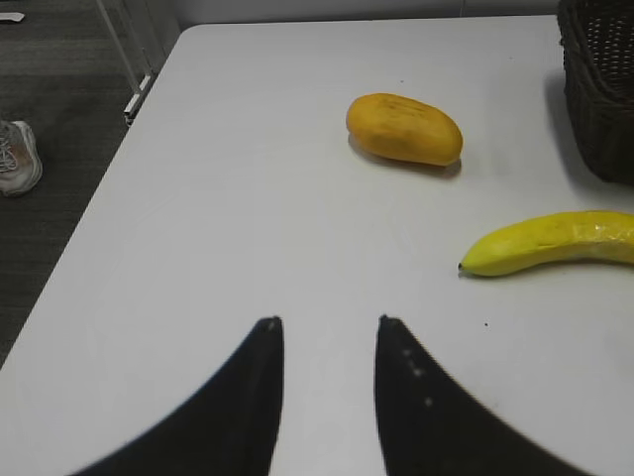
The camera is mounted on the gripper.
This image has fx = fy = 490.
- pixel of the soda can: No soda can visible
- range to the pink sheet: Not found
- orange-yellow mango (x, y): x=405, y=129
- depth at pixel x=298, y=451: 30.4 cm
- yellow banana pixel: x=550, y=242
